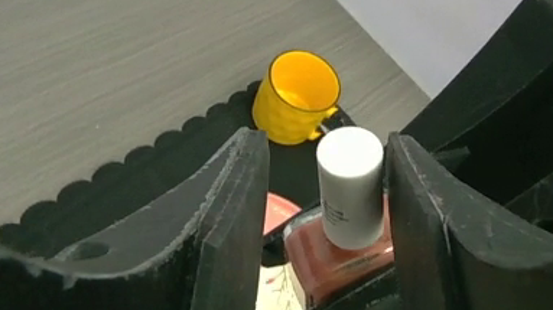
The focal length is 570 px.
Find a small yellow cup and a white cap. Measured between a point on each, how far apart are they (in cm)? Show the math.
Small yellow cup: at (301, 87), depth ≈ 67.8 cm
White cap: at (348, 153), depth ≈ 13.1 cm
Offset in the image plane ≈ 4.8 cm
Depth offset = 67.8 − 13.1 = 54.7 cm
Total distance = √(offset in the image plane² + depth offset²) = √(4.8² + 54.7²) = 54.9 cm
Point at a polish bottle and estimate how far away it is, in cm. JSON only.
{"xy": [340, 242], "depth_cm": 14.8}
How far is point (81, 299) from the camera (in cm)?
4.5
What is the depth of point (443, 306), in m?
0.076
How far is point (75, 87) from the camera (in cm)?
63.9
